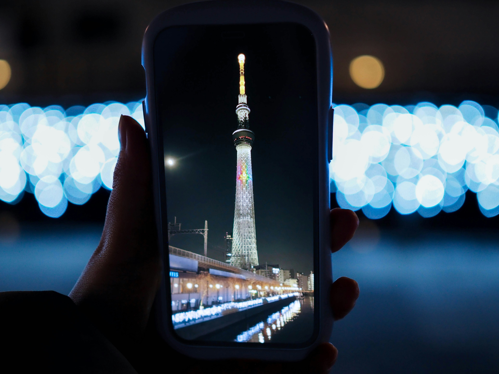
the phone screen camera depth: 0.159 m
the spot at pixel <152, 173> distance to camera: 0.165 m
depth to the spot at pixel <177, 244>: 0.162 m
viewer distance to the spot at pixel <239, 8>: 0.153 m
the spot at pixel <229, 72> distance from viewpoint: 0.160 m
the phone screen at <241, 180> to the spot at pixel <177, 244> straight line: 0.040 m
